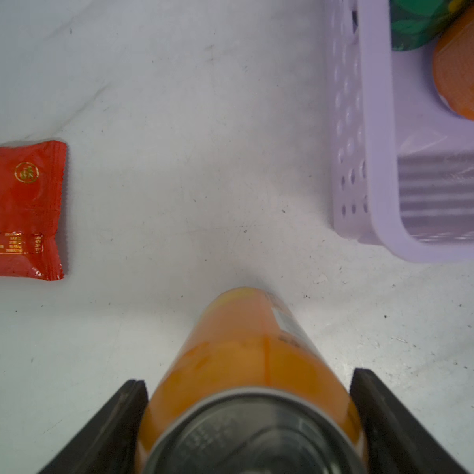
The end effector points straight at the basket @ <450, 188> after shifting 13.8 cm to the right and 3.8 cm up.
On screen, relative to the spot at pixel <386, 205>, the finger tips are lower.
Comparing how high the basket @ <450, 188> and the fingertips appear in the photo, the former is higher.
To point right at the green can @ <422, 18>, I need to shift 10.4 cm to the right and 12.3 cm up.
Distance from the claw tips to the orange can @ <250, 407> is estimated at 3.5 cm.
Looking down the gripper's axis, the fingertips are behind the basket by 10.1 cm.
